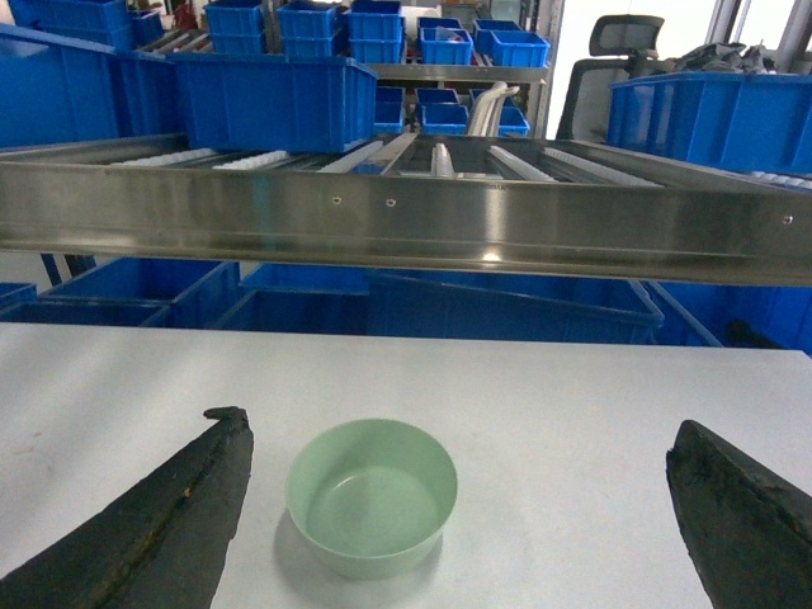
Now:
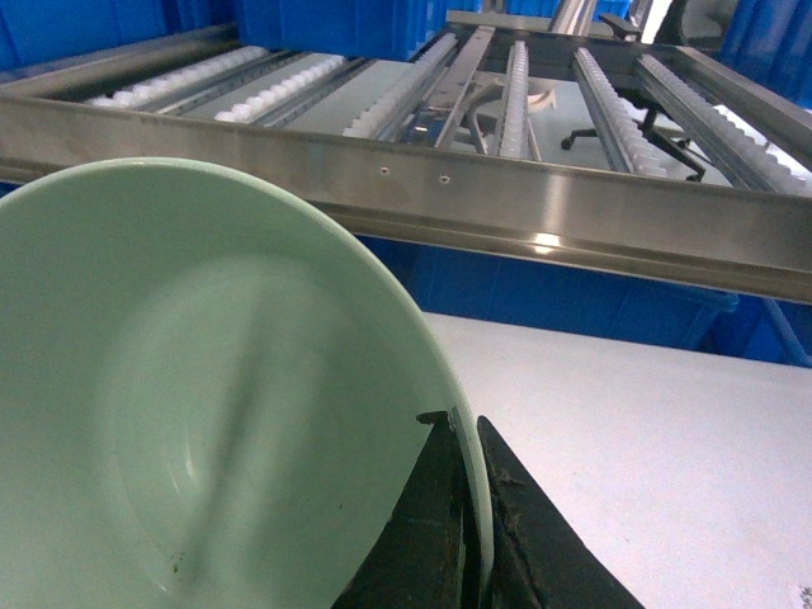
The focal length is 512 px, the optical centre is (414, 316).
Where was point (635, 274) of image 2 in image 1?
[570, 276]
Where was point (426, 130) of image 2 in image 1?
[368, 171]
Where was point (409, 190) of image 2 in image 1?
[361, 216]
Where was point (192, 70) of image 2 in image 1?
[146, 159]
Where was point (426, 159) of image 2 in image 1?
[372, 184]
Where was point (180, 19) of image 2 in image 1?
[133, 127]
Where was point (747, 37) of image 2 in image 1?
[625, 125]
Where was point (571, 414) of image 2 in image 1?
[536, 404]
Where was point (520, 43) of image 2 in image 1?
[441, 144]
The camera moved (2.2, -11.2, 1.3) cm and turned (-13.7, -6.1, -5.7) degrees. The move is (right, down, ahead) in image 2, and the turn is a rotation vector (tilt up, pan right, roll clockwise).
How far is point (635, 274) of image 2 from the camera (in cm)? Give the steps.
Match in image 1: (570, 276)
Lens distortion: small
Without the rotation = (570, 276) rotated by (13.7, 6.1, 5.7) degrees = (651, 164)
Parallax in y = 164 - 274 = -110 px
Pixels from centre = 164 - 316 = -152 px
Depth = (focal length × move down - pixels from centre × move ahead) / parallax = (512 × (-11.2) - (-152) × 1.3) / (-110) = (-5734.4 - (-197.6)) / (-110) = -5536.8 / (-110) = 50.3 cm
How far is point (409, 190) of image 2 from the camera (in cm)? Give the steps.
Match in image 1: (361, 216)
Lens distortion: small
Without the rotation = (361, 216) rotated by (13.7, 6.1, 5.7) degrees = (431, 78)
Parallax in y = 78 - 190 = -112 px
Pixels from centre = 78 - 316 = -238 px
Depth = (focal length × move down - pixels from centre × move ahead) / parallax = (512 × (-11.2) - (-238) × 1.3) / (-112) = (-5734.4 - (-309.4)) / (-112) = -5425 / (-112) = 48.4 cm
